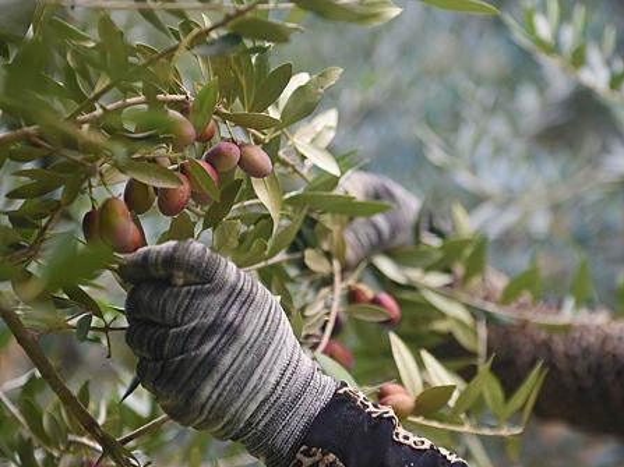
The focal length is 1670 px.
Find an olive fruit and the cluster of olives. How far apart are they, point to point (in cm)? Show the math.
Olive fruit: at (115, 223), depth ≈ 86.5 cm
Cluster of olives: at (176, 198), depth ≈ 86.7 cm
Offset across the image ≈ 3.4 cm
Depth offset = 86.7 - 86.5 = 0.2 cm
Straight-line distance = √(offset across the image² + depth offset²) = √(3.4² + 0.2²) = 3.4 cm
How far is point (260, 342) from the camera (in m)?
0.914
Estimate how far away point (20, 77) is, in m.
0.725
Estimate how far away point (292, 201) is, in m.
0.992
